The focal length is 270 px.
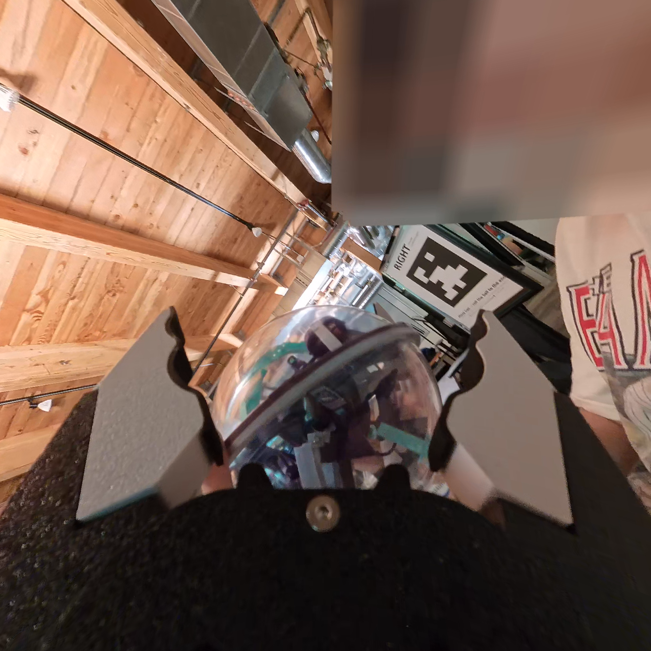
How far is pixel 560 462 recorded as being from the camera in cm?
6.2

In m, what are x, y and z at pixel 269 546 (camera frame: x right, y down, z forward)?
(-0.009, 0.037, 0.046)

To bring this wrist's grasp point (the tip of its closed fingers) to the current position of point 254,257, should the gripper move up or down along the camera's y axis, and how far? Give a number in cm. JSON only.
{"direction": "up", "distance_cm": 97.5}

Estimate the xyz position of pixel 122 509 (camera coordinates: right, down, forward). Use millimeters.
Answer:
(-40, 36, 54)

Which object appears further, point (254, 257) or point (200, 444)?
point (254, 257)

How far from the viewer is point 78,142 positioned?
1.793 meters

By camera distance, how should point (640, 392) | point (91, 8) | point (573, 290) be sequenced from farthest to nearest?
point (91, 8) → point (573, 290) → point (640, 392)

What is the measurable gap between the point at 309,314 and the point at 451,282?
596 mm

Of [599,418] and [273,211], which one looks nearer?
[599,418]

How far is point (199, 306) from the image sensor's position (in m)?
3.728

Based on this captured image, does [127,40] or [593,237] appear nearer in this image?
[593,237]

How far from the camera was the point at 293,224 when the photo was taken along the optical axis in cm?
418.1

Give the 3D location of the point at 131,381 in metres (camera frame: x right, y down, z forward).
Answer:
(-0.059, 0.017, 0.082)

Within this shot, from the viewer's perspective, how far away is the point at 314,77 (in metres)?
2.815

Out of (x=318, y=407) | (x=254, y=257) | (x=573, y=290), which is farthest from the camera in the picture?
(x=254, y=257)

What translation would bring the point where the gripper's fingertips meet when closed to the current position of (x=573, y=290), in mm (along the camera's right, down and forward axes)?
(283, -25, 159)

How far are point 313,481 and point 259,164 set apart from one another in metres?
2.928

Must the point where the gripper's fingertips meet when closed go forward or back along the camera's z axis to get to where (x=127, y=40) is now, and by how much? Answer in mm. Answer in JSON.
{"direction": "forward", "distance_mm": 1261}

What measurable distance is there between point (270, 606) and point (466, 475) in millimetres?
47

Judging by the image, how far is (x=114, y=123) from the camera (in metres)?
1.869

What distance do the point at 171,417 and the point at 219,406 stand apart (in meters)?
0.081

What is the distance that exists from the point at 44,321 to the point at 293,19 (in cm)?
332.6

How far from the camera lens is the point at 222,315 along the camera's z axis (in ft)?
14.024

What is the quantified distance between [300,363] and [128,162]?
273.8 cm

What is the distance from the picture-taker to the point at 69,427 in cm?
6.9

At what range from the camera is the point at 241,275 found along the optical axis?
3.514 m

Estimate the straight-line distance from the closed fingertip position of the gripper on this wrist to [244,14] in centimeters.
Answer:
197.7
